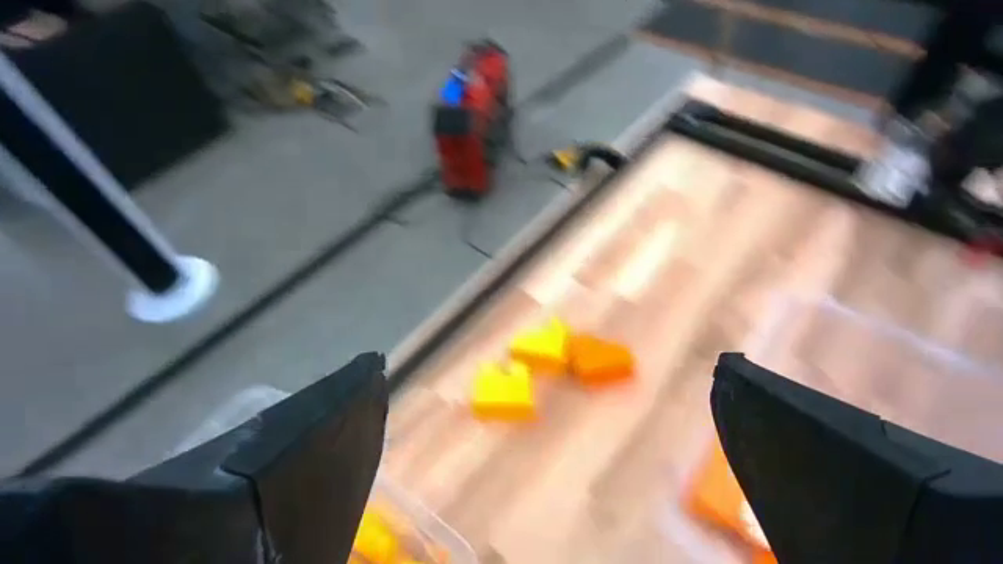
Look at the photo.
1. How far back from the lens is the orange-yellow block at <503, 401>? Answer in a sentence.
The depth is 20.8 in.
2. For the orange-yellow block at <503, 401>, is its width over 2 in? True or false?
true
